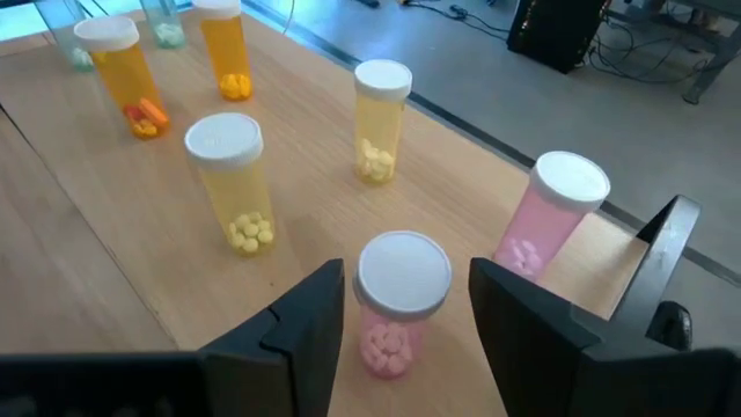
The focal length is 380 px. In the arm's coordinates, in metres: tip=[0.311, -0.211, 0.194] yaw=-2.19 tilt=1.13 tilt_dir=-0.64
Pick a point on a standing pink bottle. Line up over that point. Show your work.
Standing pink bottle: pixel (400, 304)
Going straight down, the gripper lands at: (413, 272)
Error right in the picture ≈ -0.005 m
Error up in the picture ≈ -0.012 m
Picture right, in the arm's axes = (cos(yaw), sin(yaw)) = (cos(-2.19), sin(-2.19)) = (-0.580, -0.814)
Picture up, in the arm's axes = (-sin(yaw), cos(yaw)) = (0.814, -0.580)
Move = error right × picture right + error up × picture up = -0.005 × (-0.580, -0.814) + (-0.012) × (0.814, -0.580) = (-0.007, 0.011) m
Goal = tip + move = (0.311, -0.211) + (-0.007, 0.011) = (0.304, -0.200) m
Length of the move = √((-0.007)² + 0.011²) = 0.013 m
Lined up before moving (within 0.02 m)? 0.013 < 0.02, so yes
